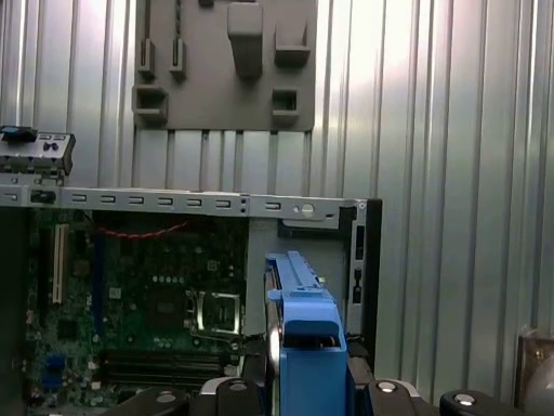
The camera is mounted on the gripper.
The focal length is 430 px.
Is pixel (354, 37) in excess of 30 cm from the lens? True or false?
true
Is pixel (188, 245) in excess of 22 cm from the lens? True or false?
true
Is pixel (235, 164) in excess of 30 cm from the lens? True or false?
true
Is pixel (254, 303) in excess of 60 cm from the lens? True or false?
false
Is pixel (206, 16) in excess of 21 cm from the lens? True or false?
true
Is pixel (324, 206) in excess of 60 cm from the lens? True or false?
false
